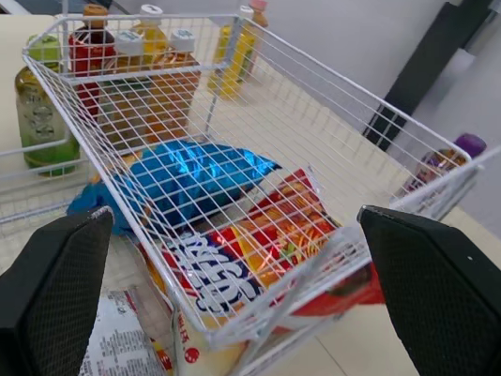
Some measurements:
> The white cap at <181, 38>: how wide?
Best guess: 1.1 inches.
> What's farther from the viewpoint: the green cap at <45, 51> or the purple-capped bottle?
It's the purple-capped bottle.
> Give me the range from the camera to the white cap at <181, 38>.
About 16.1 inches.
